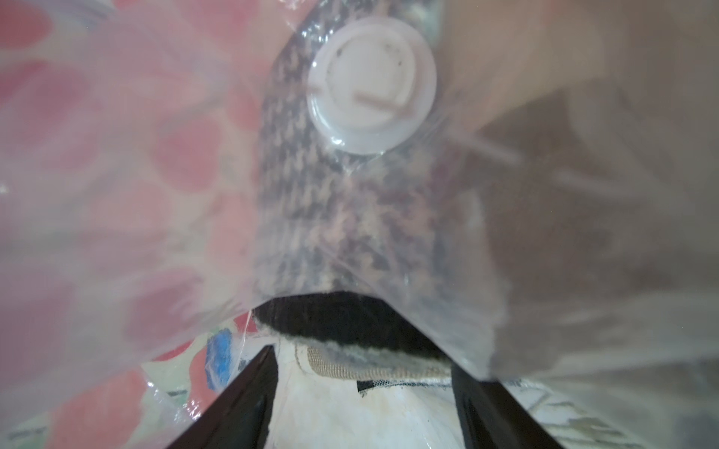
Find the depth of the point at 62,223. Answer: approximately 44.2 centimetres
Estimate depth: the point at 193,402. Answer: approximately 56.4 centimetres
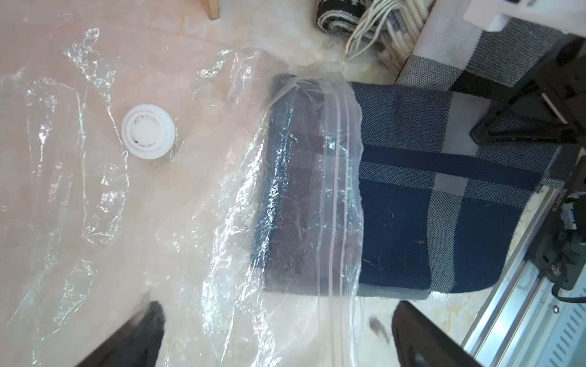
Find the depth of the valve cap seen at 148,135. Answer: approximately 26.0 centimetres
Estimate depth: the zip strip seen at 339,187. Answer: approximately 19.3 centimetres
